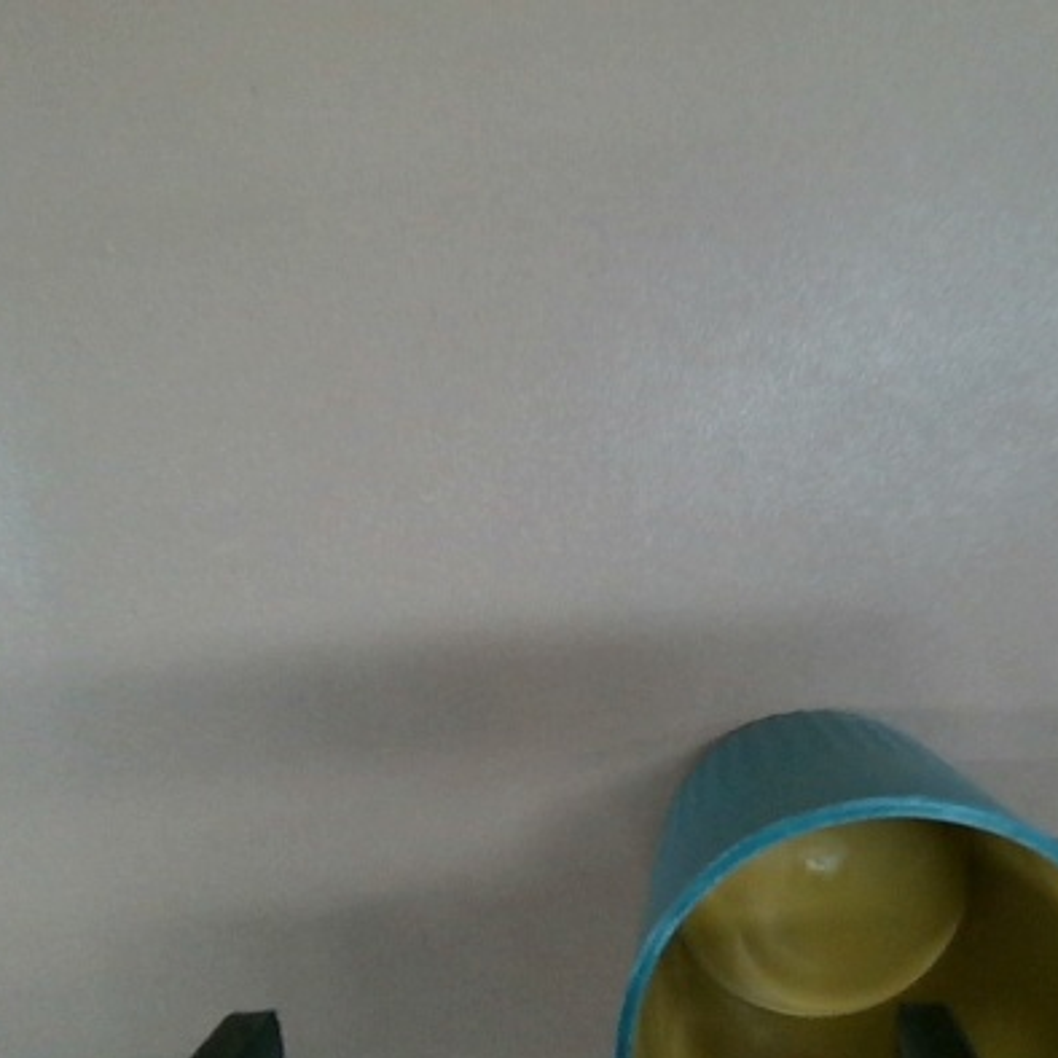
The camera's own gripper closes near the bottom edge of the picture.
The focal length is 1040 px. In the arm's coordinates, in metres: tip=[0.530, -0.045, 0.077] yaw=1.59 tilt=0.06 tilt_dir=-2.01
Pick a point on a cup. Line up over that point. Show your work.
Cup: pixel (841, 884)
Spot straight below the gripper: (628, 876)
Gap right in the picture ~ 0.049 m
Gap up in the picture ~ -0.002 m
Picture right, in the arm's axes = (cos(yaw), sin(yaw)) = (cos(1.59), sin(1.59)) = (-0.019, 1.000)
Picture up, in the arm's axes = (-sin(yaw), cos(yaw)) = (-1.000, -0.019)
Move = gap right * picture right + gap up * picture up = 0.049 * (-0.019, 1.000) + (-0.002) * (-1.000, -0.019) = (0.001, 0.049) m
New position = tip + move = (0.530, -0.045) + (0.001, 0.049) = (0.531, 0.004) m
Distance to move = sqrt(0.001**2 + 0.049**2) = 0.049 m
Already lined up (within 0.02 m)? 0.049 >= 0.02, so no
